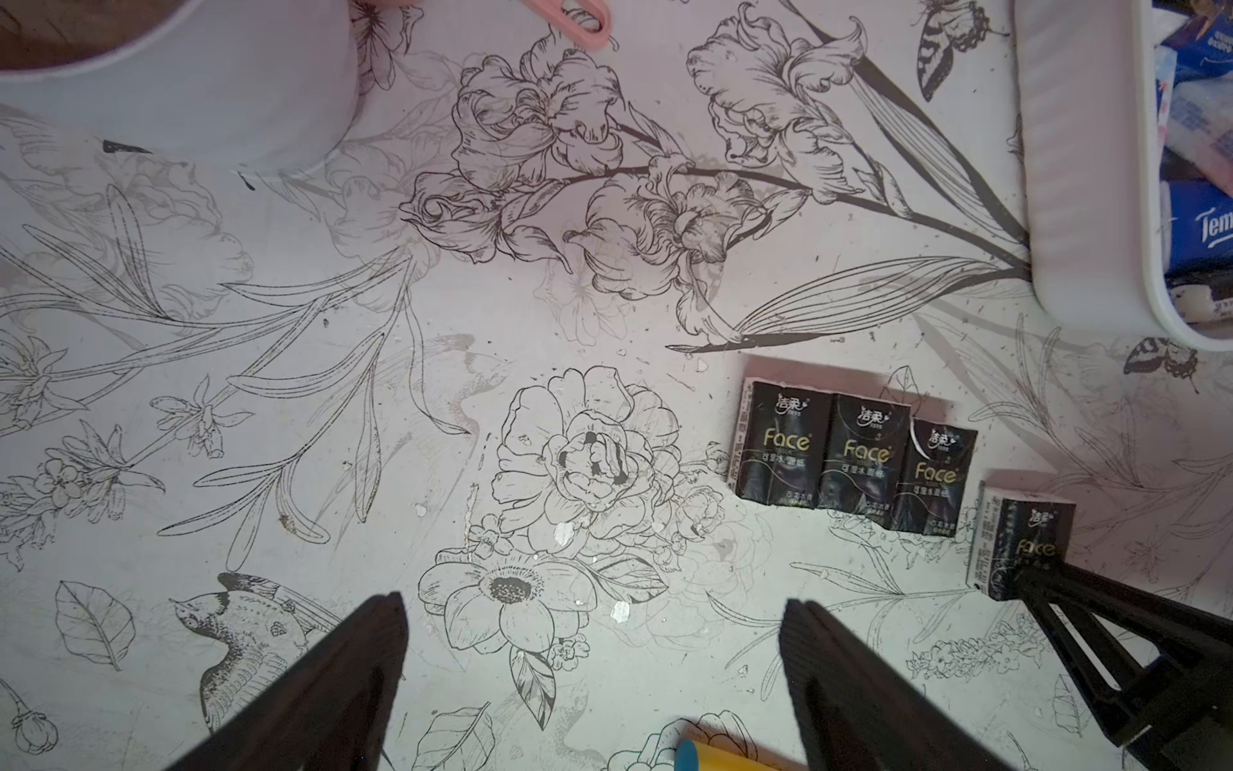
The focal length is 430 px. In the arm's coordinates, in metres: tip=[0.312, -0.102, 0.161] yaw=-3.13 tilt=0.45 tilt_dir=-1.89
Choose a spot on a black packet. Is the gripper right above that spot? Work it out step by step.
Black packet: pixel (931, 477)
Where the gripper would land: (558, 463)
Offset right in the picture ≈ 0.211 m
Offset up in the picture ≈ -0.010 m
Picture right, in the arm's axes = (cos(yaw), sin(yaw)) = (cos(-3.13), sin(-3.13)) = (-1.000, -0.012)
Picture up, in the arm's axes = (-sin(yaw), cos(yaw)) = (0.012, -1.000)
Move = offset right * picture right + offset up * picture up = 0.211 * (-1.000, -0.012) + (-0.010) * (0.012, -1.000) = (-0.211, 0.007) m
Target = tip + move = (0.312, -0.102) + (-0.211, 0.007) = (0.101, -0.095) m
Length of the move = sqrt((-0.211)^2 + 0.007^2) = 0.211 m
Lined up (within 0.02 m)? 0.211 >= 0.02, so no
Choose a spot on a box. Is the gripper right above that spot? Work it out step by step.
Box: pixel (1025, 523)
Where the gripper would land: (558, 463)
Offset right in the picture ≈ 0.275 m
Offset up in the picture ≈ -0.038 m
Picture right, in the arm's axes = (cos(yaw), sin(yaw)) = (cos(-3.13), sin(-3.13)) = (-1.000, -0.012)
Picture up, in the arm's axes = (-sin(yaw), cos(yaw)) = (0.012, -1.000)
Move = offset right * picture right + offset up * picture up = 0.275 * (-1.000, -0.012) + (-0.038) * (0.012, -1.000) = (-0.275, 0.035) m
Target = tip + move = (0.312, -0.102) + (-0.275, 0.035) = (0.037, -0.067) m
Length of the move = sqrt((-0.275)^2 + 0.035^2) = 0.277 m
Lined up (within 0.02 m)? 0.277 >= 0.02, so no
